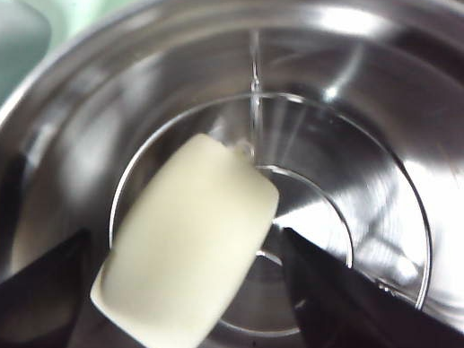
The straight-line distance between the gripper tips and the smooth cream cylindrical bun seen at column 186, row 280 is 19 millimeters.
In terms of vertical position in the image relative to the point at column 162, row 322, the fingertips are further up.
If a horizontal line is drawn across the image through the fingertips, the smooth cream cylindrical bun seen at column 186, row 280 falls below it.
